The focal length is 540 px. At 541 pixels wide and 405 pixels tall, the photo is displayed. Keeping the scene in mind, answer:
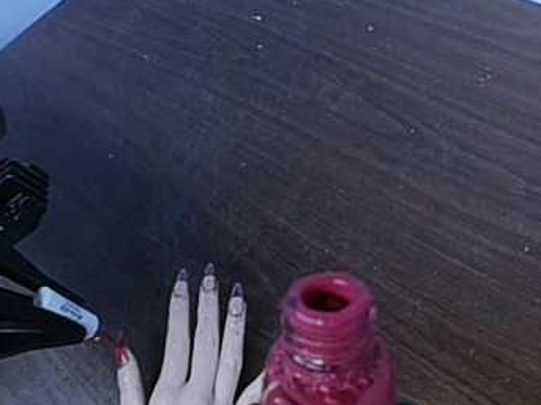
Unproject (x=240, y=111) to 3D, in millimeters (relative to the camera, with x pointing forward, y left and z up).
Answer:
(520, 30, 89)

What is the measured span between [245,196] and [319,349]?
39.4cm

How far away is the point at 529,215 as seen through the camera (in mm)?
382

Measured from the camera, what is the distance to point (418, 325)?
1.177ft

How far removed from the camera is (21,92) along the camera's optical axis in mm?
643

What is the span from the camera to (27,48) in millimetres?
708

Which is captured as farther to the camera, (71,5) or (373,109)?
(71,5)

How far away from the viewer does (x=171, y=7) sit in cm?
66.8

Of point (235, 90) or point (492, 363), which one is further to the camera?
point (235, 90)

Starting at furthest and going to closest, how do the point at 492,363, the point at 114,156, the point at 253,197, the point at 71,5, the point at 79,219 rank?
the point at 71,5
the point at 114,156
the point at 79,219
the point at 253,197
the point at 492,363

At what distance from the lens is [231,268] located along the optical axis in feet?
1.390

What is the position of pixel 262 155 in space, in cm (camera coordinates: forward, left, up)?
(48.2, 0.7, 4.3)

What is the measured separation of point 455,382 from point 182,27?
508 millimetres

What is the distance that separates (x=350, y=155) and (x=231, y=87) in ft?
0.528

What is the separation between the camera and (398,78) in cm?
49.6

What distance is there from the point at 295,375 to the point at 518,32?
0.532m

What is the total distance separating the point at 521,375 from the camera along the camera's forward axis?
31.8 cm

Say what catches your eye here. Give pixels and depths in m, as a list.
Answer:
- open red polish bottle (327, 402): 0.069 m
